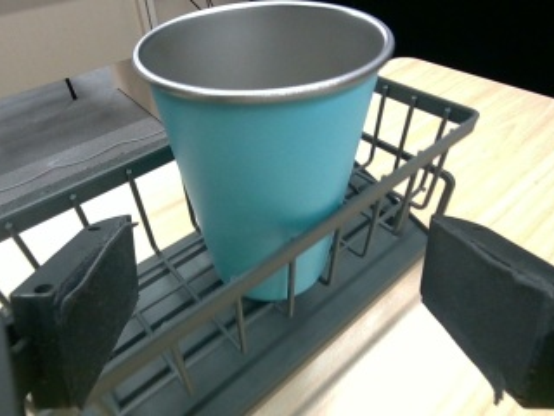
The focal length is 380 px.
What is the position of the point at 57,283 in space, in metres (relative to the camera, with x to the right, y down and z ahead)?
(-0.038, 0.013, 0.062)

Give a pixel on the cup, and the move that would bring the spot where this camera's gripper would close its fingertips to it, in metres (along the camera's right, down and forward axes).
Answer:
(262, 156), offset (-0.006, -0.023, -0.002)

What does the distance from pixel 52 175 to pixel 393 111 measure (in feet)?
4.624

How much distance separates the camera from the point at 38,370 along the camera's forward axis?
0.061m

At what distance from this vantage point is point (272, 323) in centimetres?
20.3

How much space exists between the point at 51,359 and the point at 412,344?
0.654 ft

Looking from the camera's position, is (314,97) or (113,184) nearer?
(314,97)

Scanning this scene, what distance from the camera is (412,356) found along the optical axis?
0.211 m

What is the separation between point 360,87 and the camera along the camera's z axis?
0.109 m

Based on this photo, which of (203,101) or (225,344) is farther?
(225,344)

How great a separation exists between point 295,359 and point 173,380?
6.2 centimetres

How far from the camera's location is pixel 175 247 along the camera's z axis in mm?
215

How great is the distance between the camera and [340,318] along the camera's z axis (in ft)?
0.700

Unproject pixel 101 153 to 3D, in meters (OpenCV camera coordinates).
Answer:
(-0.735, -0.228, 1.517)

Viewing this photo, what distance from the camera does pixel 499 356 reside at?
0.075 metres

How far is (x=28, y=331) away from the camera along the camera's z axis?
59 millimetres

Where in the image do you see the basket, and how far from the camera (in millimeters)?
(419, 165), 176 millimeters

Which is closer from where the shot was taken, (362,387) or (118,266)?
(118,266)
